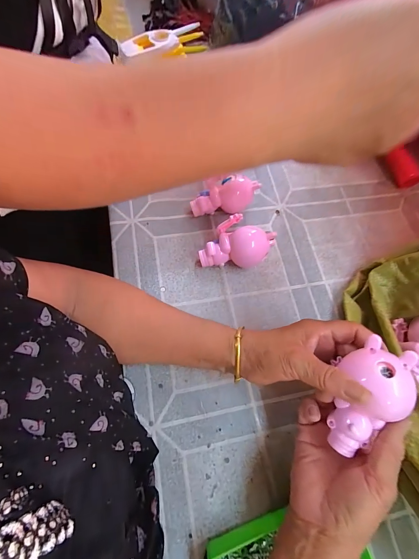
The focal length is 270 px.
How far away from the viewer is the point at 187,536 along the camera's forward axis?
268 mm

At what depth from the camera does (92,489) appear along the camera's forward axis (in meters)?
0.171

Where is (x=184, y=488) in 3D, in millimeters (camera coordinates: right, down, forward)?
(-26, 219, 281)

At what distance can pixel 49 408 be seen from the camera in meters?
0.167

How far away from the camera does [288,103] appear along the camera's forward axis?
0.121 meters

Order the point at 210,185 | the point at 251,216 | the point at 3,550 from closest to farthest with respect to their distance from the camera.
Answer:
the point at 3,550 < the point at 210,185 < the point at 251,216

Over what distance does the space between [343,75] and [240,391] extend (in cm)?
30.4

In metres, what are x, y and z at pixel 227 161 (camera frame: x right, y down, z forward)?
(0.010, -0.063, 0.143)

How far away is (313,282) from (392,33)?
0.985 feet

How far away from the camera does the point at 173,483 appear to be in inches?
11.12

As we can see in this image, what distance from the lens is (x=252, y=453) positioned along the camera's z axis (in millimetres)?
300

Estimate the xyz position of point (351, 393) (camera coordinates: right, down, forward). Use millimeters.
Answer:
(110, 89, 208)

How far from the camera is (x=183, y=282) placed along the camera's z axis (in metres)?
0.365

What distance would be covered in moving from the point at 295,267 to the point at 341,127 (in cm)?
27.0

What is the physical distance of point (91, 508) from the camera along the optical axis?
165 millimetres

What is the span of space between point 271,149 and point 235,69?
1.57 inches

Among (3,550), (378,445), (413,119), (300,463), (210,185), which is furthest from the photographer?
(210,185)

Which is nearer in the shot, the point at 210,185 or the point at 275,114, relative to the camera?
the point at 275,114

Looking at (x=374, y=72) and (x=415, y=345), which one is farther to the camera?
(x=415, y=345)

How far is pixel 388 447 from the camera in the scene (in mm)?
211

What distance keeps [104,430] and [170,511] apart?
0.156m

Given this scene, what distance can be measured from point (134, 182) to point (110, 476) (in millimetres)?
195
